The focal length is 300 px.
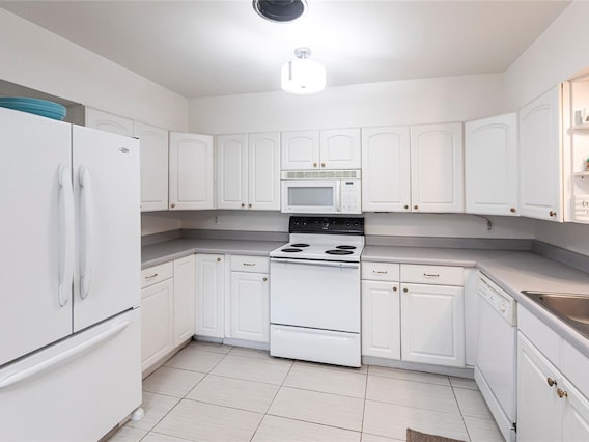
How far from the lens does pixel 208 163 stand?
316 centimetres

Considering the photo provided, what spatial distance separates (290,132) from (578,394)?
8.55 feet

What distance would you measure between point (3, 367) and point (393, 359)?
232 cm

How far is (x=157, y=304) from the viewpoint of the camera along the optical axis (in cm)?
240

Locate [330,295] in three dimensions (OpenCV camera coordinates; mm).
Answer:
(295, 603, 2462)

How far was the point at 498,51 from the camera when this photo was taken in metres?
2.22

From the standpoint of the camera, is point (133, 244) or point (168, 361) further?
point (168, 361)

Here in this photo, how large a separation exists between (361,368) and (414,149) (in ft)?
6.21

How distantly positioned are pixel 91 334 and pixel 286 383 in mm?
1344

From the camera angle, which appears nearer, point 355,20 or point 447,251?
point 355,20

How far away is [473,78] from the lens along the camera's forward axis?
2649 millimetres

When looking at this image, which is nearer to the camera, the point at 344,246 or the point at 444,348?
the point at 444,348

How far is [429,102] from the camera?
2.76 m

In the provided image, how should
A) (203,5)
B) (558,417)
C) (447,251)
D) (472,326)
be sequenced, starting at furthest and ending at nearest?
(447,251)
(472,326)
(203,5)
(558,417)

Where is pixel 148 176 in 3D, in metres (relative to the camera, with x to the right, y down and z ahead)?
(-1.27, -0.38, 2.71)

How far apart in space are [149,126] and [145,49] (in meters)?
0.65

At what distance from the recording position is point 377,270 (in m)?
2.41

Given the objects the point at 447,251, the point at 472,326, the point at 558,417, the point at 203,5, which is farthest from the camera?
the point at 447,251

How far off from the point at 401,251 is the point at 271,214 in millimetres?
1430

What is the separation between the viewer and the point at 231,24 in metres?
1.94

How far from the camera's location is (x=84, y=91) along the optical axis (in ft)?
7.57

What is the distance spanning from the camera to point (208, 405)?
6.72ft

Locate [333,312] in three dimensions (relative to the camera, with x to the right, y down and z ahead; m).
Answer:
(0.32, 0.75, 2.46)
